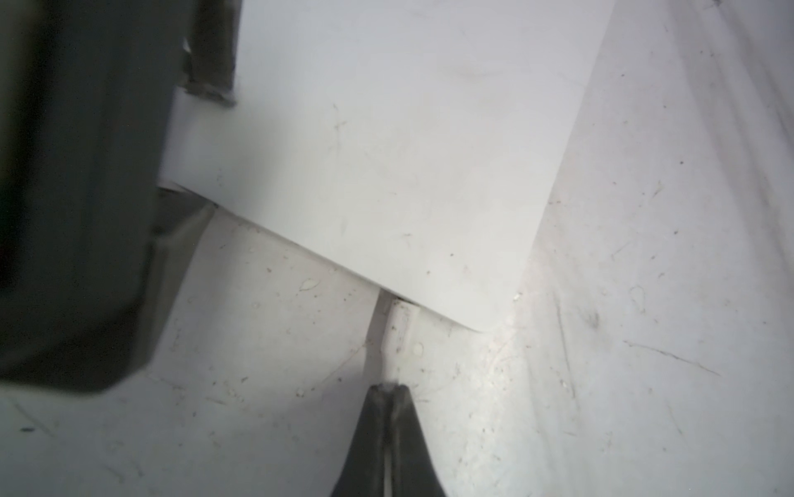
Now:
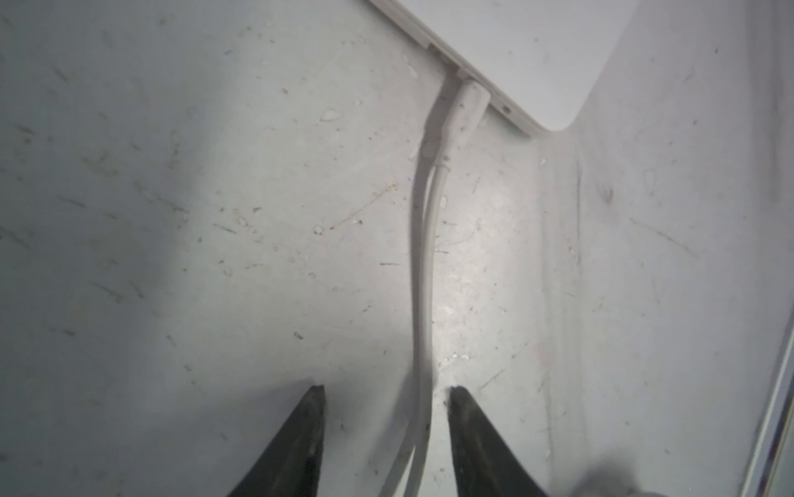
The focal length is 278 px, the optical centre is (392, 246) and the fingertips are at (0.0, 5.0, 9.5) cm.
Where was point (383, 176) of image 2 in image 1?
[358, 332]
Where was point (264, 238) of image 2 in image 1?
[250, 406]
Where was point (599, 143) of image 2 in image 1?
[574, 269]
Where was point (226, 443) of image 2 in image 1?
out of view
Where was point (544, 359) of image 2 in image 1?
out of view
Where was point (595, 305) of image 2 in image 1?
[602, 443]
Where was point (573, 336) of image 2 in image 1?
[582, 481]
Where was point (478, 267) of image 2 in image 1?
[463, 413]
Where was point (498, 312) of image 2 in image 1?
[491, 462]
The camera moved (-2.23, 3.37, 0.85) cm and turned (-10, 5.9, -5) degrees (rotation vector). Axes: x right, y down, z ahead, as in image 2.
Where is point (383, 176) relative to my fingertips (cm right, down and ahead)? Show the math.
Same point in image 1: (358, 332)
Lens distortion: small, but non-square pixels can throw off triangulation
Depth by eye ~ 9.9 cm
Right of the camera ~ -0.3 cm
Down from the camera ~ -2.3 cm
Offset = (right, down, depth) - fingertips = (-0.3, -2.3, 9.9) - (0.0, 5.0, 9.5) = (-0.3, -7.3, 0.4) cm
If I closed now, would that point be between the fingertips? no
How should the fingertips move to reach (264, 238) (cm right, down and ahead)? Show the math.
Same point in image 1: (250, 406)
Lens distortion: small, but non-square pixels can throw off triangulation
Depth by eye ~ 9.3 cm
Right of the camera = (x - centre x) * depth / focal length = (264 - 392) * 9.3 / 278 = -4.3 cm
Down from the camera = (y - centre y) * depth / focal length = (238 - 246) * 9.3 / 278 = -0.3 cm
Offset = (right, down, depth) - fingertips = (-4.3, -0.3, 9.3) - (0.0, 5.0, 9.5) = (-4.3, -5.3, -0.2) cm
If I closed now, would that point be between the fingertips? no
